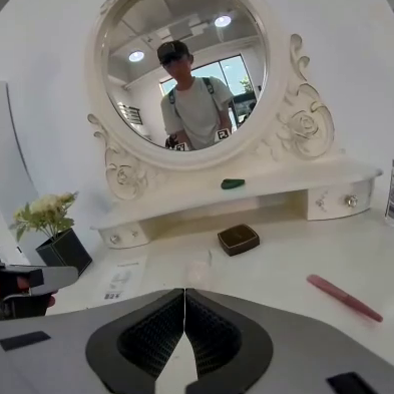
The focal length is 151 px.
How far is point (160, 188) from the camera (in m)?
0.438
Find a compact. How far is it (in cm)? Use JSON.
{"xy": [239, 239], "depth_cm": 27.0}
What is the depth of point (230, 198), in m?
0.285
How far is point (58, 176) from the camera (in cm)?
53.7
